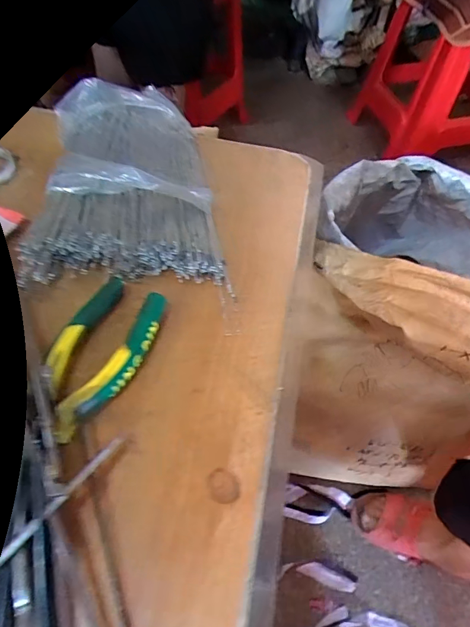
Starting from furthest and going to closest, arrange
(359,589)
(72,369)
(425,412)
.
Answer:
(359,589)
(425,412)
(72,369)

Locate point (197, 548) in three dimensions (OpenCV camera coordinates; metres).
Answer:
(-0.021, 0.129, 0.237)

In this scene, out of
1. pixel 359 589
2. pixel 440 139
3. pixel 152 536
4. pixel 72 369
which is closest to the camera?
pixel 152 536

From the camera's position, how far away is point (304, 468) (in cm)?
81.1

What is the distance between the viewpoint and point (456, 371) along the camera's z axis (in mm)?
454

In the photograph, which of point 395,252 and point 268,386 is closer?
point 268,386

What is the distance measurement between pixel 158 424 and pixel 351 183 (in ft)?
1.452

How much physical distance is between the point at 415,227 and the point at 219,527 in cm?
65.0

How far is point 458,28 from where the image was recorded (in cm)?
116.4

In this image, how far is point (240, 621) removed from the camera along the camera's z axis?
0.716 ft

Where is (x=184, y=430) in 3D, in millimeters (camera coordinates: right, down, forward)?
(-32, 75, 276)

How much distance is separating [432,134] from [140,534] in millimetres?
1513

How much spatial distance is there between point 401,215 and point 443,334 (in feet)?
1.233

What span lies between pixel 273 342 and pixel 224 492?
0.109 metres

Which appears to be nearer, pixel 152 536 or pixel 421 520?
pixel 152 536

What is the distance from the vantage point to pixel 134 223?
362 millimetres

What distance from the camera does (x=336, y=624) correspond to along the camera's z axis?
71.0 centimetres

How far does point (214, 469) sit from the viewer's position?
0.862ft

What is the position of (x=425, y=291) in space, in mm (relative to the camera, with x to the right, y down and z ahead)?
(192, -22, 436)

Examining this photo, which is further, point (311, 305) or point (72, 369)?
point (311, 305)

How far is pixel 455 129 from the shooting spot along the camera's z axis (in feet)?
4.601

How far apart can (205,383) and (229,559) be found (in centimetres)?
10.7

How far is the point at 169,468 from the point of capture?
0.858 feet
